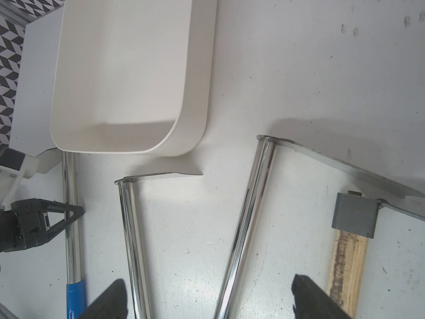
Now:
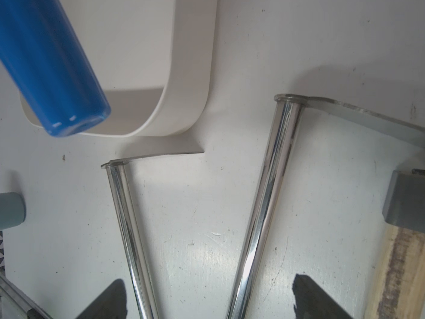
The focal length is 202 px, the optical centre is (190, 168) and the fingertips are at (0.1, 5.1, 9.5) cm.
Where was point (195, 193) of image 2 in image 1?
[193, 208]
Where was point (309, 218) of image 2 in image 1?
[282, 228]
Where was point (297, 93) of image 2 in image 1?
[272, 135]
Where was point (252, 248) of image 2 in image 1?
[238, 253]
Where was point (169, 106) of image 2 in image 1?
[177, 133]
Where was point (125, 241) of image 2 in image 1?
[128, 249]
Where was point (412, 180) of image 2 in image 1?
[346, 197]
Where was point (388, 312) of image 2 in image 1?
[336, 296]
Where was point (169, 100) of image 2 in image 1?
[178, 129]
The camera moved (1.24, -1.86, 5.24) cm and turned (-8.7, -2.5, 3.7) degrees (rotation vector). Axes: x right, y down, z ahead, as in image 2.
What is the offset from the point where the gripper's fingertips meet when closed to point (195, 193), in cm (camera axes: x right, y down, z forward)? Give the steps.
In image 1: (193, 208)
Lens distortion: small, but non-square pixels can throw off triangulation
Estimated depth ≈ 22.6 cm
Right of the camera ≈ 0.5 cm
Down from the camera ≈ 2.5 cm
Offset = (right, down, depth) − fingertips = (0.5, 2.5, 22.6) − (0.1, 5.1, 9.5) = (0.4, -2.6, 13.1) cm
Between the fingers? no
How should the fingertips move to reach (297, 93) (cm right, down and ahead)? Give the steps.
In image 1: (272, 135)
Lens distortion: small
Without the rotation = (272, 135) rotated by (8.7, 2.5, -3.7) degrees = (283, 96)
Parallax in x = 283 − 297 = -14 px
Pixels from centre = 283 − 190 = 93 px
Depth = (focal length × move right − pixels from centre × move ahead) ÷ parallax = (202 × 1.24 − 93 × 5.24) ÷ (-14) = (250.48 − 487.32) ÷ (-14) = -236.84 ÷ (-14) = 16.9 cm
Right of the camera ≈ 8.9 cm
Down from the camera ≈ -5.9 cm
Offset = (right, down, depth) − fingertips = (8.9, -5.9, 16.9) − (0.1, 5.1, 9.5) = (8.8, -11.0, 7.4) cm
Between the fingers? no
